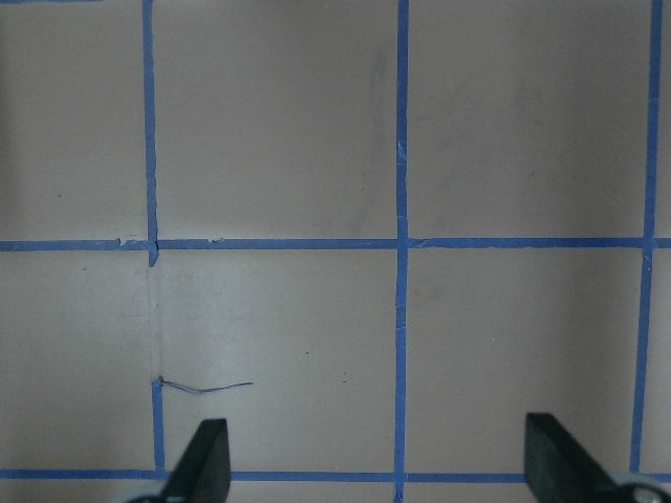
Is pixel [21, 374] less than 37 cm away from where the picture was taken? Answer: No.
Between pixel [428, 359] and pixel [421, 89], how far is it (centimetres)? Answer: About 26.5 cm, straight-line.
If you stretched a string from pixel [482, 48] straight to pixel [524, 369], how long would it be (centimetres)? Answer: Approximately 31.6 cm.
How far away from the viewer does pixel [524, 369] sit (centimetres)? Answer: Pixel [524, 369] sits about 48.6 cm away.
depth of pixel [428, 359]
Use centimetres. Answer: About 48.6 cm.
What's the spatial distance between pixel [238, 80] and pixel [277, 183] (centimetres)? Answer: Straight line: 10.5 cm.
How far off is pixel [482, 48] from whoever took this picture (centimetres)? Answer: That's 45.8 cm.
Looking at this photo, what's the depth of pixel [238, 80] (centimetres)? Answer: Maybe 46.5 cm.
